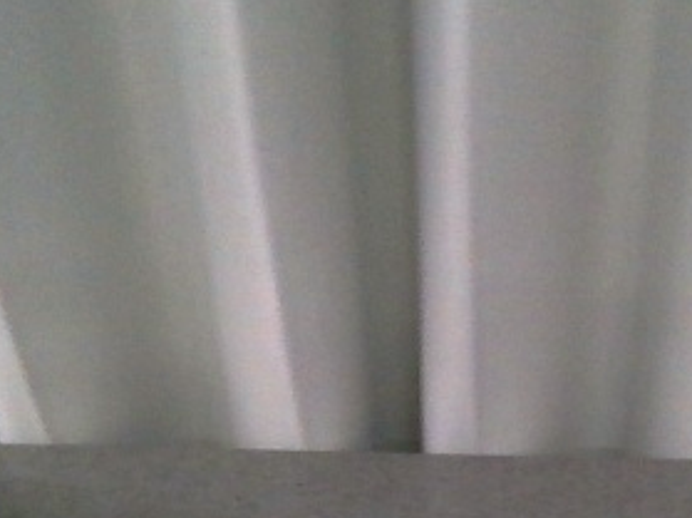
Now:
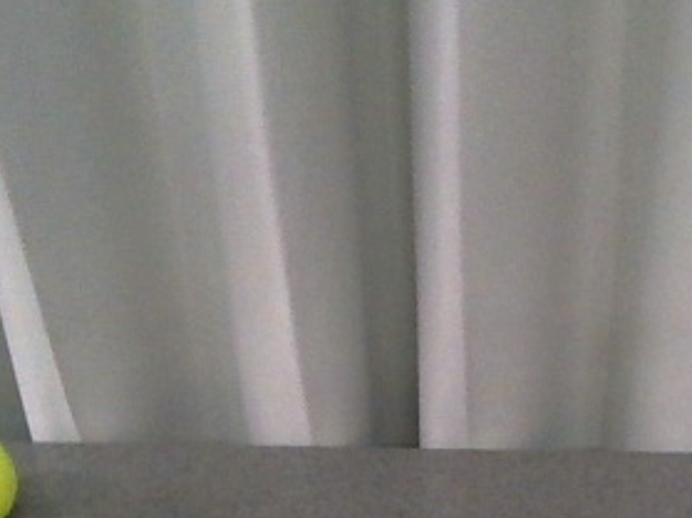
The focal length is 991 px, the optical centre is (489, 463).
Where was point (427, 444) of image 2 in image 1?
[431, 448]
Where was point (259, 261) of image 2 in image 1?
[243, 247]
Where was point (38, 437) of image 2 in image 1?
[2, 436]
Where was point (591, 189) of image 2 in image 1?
[617, 168]
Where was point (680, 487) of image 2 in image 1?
out of view
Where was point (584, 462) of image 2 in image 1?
[604, 470]
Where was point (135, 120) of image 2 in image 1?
[101, 86]
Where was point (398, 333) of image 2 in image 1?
[399, 326]
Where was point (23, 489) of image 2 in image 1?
out of view
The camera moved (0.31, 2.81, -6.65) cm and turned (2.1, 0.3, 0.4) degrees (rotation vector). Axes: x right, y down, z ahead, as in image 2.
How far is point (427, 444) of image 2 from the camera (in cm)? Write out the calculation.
Match in image 1: (431, 448)
Lens distortion: small
With the camera's turn undone = (431, 448) rotated by (-2.1, -0.3, -0.4) degrees = (426, 485)
Disparity in y = 485 − 444 = 41 px
Pixels from centre = 485 − 463 = 22 px
Depth = (focal length × move down − pixels from centre × move ahead) / disparity = (991 × 2.81 − 22 × (-6.65)) / 41 = (2784.71 − (-146.3)) / 41 = 2931.01 / 41 = 71.5 cm
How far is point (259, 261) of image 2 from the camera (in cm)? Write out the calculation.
Match in image 1: (243, 247)
Lens distortion: small
With the camera's turn undone = (243, 247) rotated by (-2.1, -0.3, -0.4) degrees = (238, 286)
Disparity in y = 286 − 261 = 25 px
Pixels from centre = 286 − 463 = -177 px
Depth = (focal length × move down − pixels from centre × move ahead) / disparity = (991 × 2.81 − (-177) × (-6.65)) / 25 = (2784.71 − 1177.05) / 25 = 1607.66 / 25 = 64.3 cm
